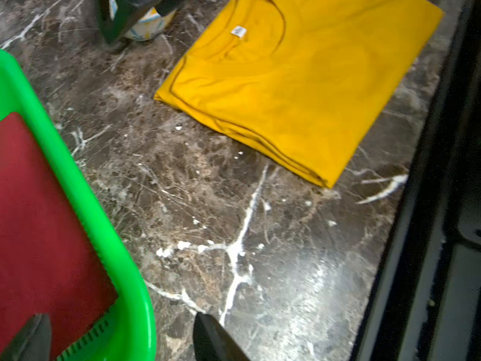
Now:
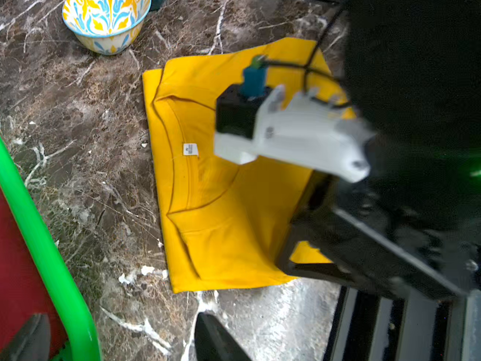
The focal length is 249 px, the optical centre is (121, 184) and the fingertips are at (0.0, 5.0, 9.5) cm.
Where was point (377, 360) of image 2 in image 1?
[414, 333]
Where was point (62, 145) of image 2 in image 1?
[99, 129]
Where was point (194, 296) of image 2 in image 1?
[229, 269]
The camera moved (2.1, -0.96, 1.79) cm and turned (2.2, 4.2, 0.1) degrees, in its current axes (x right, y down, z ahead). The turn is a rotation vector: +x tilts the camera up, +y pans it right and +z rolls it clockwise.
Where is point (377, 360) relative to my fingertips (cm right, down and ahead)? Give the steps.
Match in image 1: (414, 333)
Lens distortion: small, but non-square pixels can throw off triangulation
Depth ≈ 20.6 cm
Right of the camera ≈ 21.3 cm
Down from the camera ≈ 13.7 cm
Offset = (right, down, depth) - fingertips = (21.3, 13.7, 20.6) - (0.0, 5.0, 9.5) = (21.3, 8.7, 11.1) cm
Between the fingers? no
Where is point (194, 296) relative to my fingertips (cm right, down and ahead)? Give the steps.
Match in image 1: (229, 269)
Lens distortion: small, but non-square pixels can throw off triangulation
Depth ≈ 24.1 cm
Right of the camera ≈ 7.1 cm
Down from the camera ≈ 10.1 cm
Offset = (right, down, depth) - fingertips = (7.1, 10.1, 24.1) - (0.0, 5.0, 9.5) = (7.1, 5.1, 14.6) cm
Between the fingers? no
